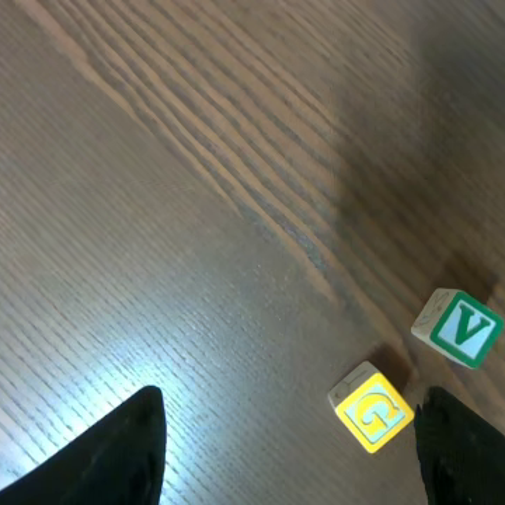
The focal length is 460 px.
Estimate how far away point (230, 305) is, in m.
0.255
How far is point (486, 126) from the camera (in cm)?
26.6
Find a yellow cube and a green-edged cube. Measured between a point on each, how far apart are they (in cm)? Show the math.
Yellow cube: pixel (373, 411), depth ≈ 22.6 cm
Green-edged cube: pixel (458, 324), depth ≈ 22.9 cm
Gap across the image ≈ 6.1 cm
Depth gap = 22.9 - 22.6 = 0.3 cm
Straight-line distance = √(gap across the image² + depth gap²) = √(6.1² + 0.3²) = 6.1 cm
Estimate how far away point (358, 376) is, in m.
0.242
